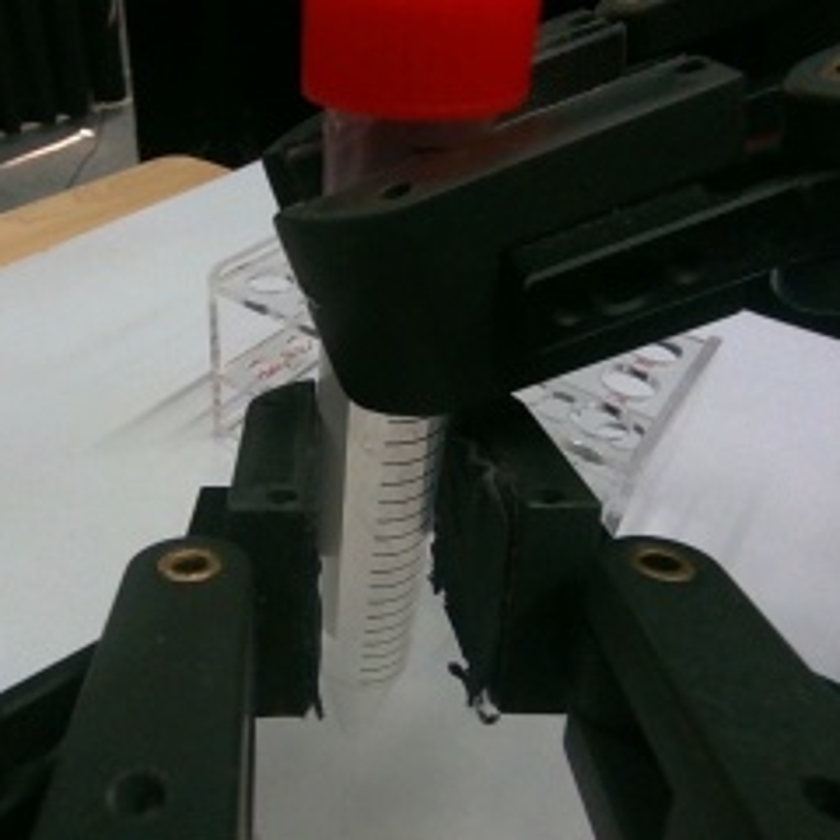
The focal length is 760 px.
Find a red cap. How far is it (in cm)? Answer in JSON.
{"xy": [407, 61], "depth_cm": 6.2}
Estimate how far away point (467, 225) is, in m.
0.07
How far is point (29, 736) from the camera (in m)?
0.07
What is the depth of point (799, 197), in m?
0.07
